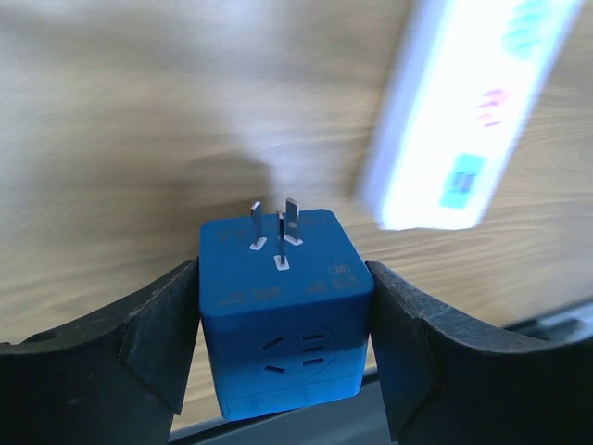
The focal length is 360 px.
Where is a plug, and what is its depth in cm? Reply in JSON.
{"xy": [287, 285], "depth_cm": 12.2}
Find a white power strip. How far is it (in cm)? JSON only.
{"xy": [476, 59], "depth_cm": 18.0}
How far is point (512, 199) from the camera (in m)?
0.302
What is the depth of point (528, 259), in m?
0.361
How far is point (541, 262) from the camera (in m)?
0.377
